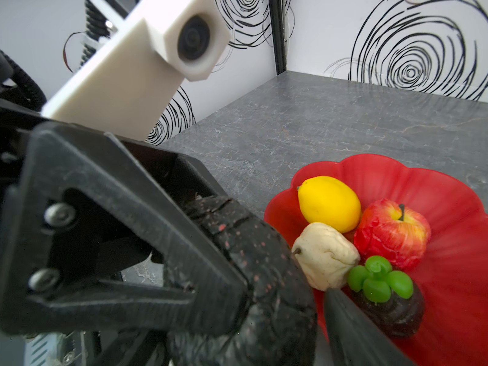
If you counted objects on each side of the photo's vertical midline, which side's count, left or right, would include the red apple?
Right
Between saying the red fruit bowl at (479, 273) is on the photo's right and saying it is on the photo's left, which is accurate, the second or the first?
The first
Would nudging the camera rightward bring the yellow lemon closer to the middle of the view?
Yes
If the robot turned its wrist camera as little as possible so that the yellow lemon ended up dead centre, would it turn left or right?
Right
